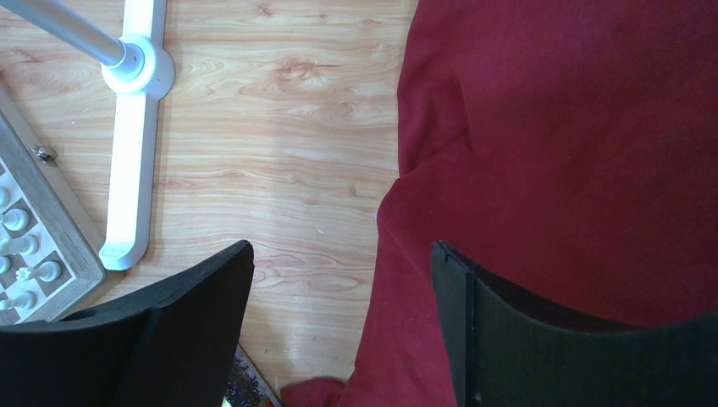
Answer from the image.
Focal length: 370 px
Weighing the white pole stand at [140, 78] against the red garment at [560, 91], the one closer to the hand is the red garment.
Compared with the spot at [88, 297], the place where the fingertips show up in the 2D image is higher.
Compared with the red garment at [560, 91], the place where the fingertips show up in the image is lower.
